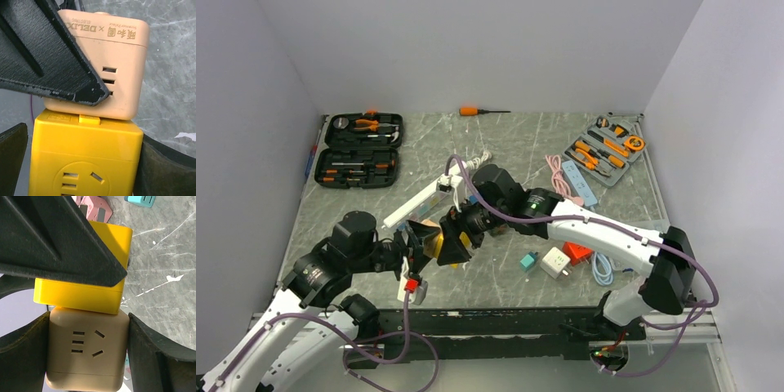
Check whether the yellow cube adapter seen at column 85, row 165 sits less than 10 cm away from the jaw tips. Yep.
